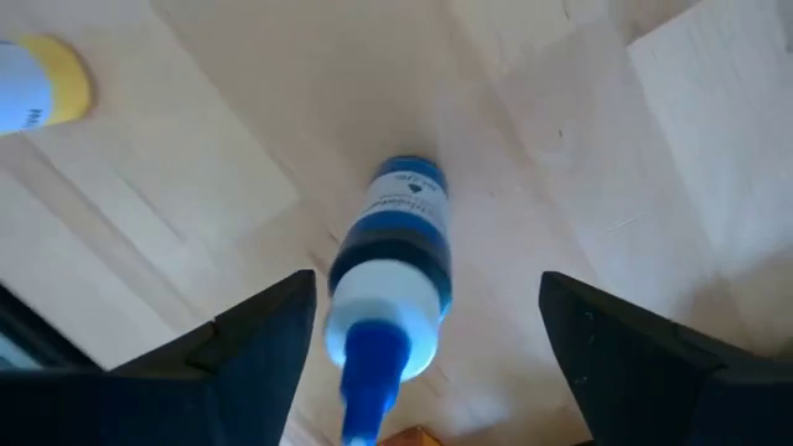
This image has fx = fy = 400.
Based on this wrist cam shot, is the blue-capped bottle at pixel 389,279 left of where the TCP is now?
yes
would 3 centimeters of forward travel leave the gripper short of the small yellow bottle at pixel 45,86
yes
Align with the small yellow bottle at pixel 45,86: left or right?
left
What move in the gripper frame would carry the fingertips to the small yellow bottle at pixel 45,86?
left by 14.5 centimeters / up by 5.0 centimeters / forward by 6.5 centimeters
